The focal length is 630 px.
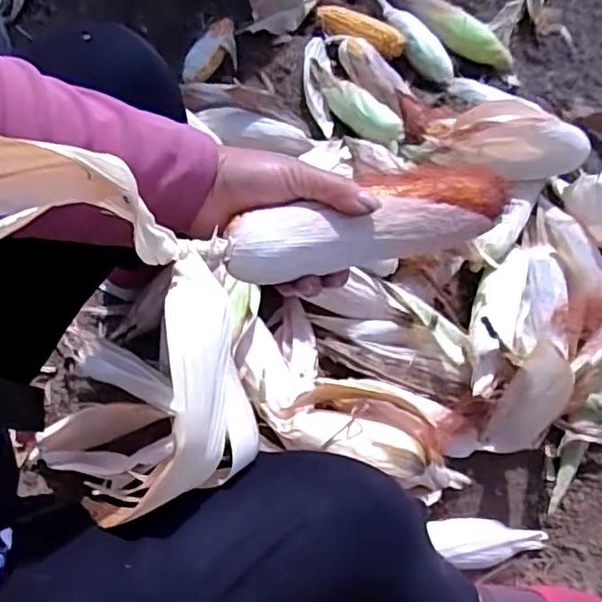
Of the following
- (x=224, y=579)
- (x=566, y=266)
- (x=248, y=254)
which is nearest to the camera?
(x=224, y=579)

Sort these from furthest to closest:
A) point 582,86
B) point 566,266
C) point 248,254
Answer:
point 582,86, point 566,266, point 248,254

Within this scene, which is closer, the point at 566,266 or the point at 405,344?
the point at 405,344

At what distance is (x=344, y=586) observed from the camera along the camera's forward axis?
35.8cm

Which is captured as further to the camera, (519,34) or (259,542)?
(519,34)

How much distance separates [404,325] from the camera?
80.7 cm

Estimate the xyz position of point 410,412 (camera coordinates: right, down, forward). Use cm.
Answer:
(12.9, 13.7, 75.2)

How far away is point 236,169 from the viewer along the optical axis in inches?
15.96

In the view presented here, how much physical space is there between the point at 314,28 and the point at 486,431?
757mm

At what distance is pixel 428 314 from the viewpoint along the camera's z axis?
810 mm

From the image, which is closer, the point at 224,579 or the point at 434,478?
the point at 224,579

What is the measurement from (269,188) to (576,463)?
2.102ft

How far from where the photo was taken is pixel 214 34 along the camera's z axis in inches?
43.65

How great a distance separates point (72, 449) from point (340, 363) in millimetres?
349

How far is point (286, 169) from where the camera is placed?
40.0cm

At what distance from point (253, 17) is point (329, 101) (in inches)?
10.47

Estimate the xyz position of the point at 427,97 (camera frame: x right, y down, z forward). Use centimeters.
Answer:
(20.3, -32.9, 109.0)

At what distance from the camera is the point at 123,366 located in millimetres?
754

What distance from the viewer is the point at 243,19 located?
1169 millimetres

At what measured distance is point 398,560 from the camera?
1.244ft

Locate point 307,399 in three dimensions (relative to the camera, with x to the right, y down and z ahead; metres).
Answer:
(0.007, 0.120, 0.743)

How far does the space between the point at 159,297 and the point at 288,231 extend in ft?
1.421

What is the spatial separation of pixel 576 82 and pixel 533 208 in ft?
1.123
